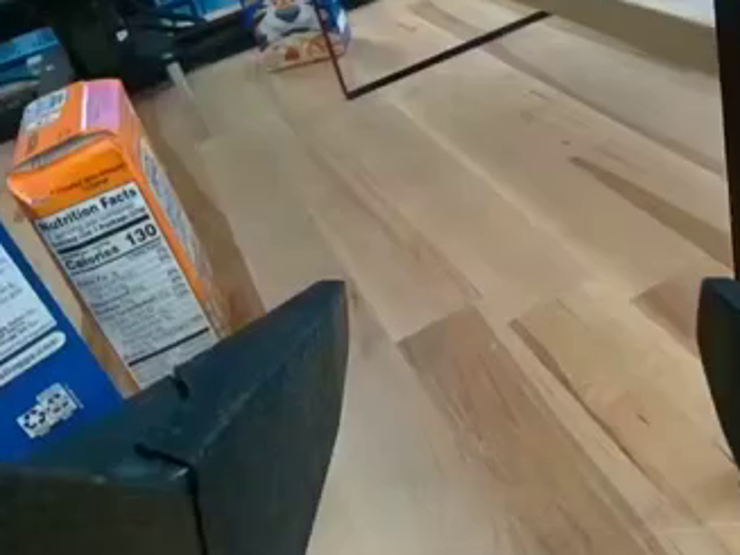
Q: Checking alignment with the orange box located at <89, 182>: does the arm go left or right?
A: left
Q: How far forward is the orange box located at <89, 182>, measured from the fingertips along where the gripper points?
A: around 5.6 in
